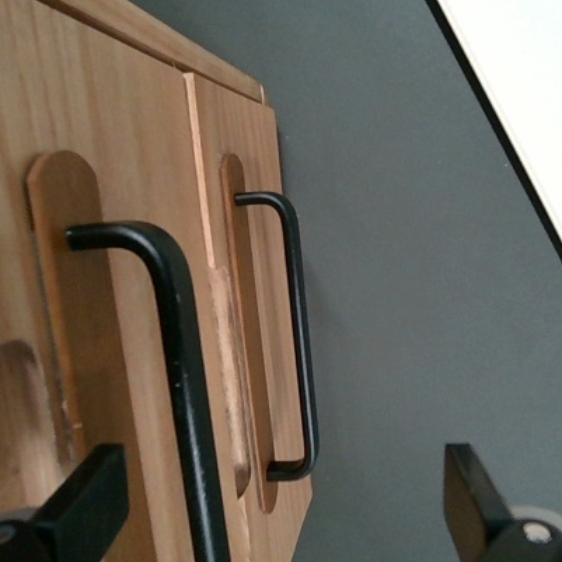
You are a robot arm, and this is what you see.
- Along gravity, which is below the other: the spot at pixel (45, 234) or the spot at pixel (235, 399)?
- the spot at pixel (235, 399)
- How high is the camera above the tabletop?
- around 16.3 inches
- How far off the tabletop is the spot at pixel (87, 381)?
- around 10.9 inches
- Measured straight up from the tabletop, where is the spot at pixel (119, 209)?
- around 9.4 inches
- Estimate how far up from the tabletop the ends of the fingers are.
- around 10.9 inches
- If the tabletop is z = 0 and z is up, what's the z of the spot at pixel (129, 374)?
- around 10.0 inches
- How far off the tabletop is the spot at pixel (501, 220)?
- around 0.0 inches
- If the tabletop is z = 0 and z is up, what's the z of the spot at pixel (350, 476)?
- around 0.0 inches
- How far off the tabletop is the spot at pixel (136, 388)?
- around 9.9 inches
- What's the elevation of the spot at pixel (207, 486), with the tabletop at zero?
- around 10.8 inches
